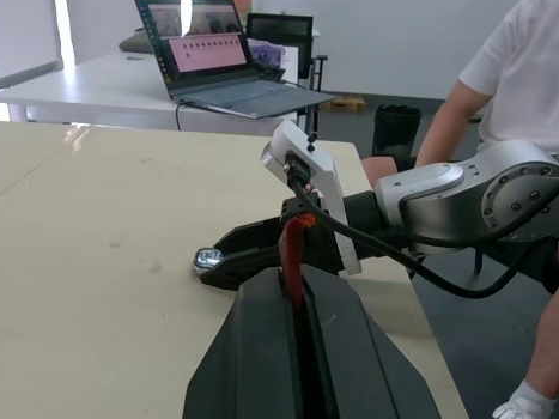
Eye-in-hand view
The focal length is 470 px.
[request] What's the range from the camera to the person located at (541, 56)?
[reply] 98.6cm
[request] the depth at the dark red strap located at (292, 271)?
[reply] 8.3cm
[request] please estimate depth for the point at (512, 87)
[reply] 100.1cm
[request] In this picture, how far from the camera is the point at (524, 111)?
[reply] 99.3cm
